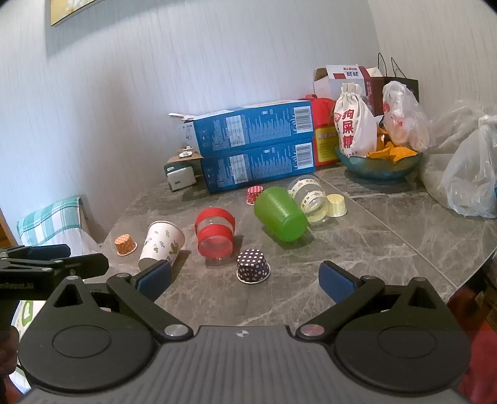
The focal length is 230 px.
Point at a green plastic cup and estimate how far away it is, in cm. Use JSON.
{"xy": [275, 208], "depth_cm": 37.4}
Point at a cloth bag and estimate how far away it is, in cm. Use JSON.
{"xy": [354, 119], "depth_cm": 47.4}
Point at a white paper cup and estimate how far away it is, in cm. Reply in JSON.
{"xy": [164, 240], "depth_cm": 35.4}
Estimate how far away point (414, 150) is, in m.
0.42
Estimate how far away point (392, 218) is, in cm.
36.8
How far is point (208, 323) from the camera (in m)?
0.26
